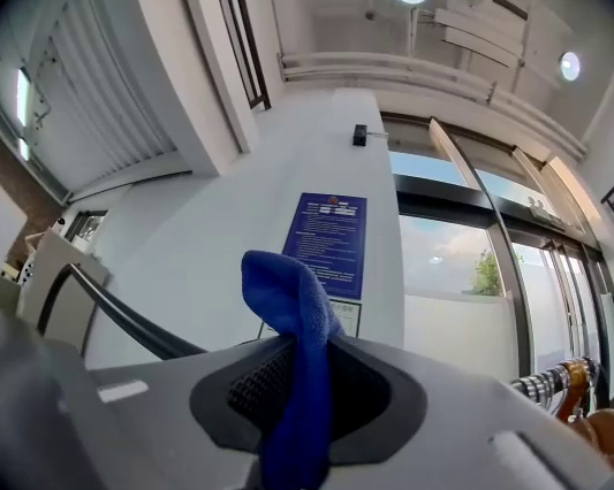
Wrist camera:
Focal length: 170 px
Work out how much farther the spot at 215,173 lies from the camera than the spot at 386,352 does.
Looks like 956 millimeters.

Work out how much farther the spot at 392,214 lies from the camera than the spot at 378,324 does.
Looks like 216 millimeters.

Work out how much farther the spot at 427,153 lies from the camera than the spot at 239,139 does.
Looks like 647 millimeters.

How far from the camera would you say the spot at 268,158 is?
Estimated at 1070 millimeters.

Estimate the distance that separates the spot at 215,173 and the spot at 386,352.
About 1261 millimeters.

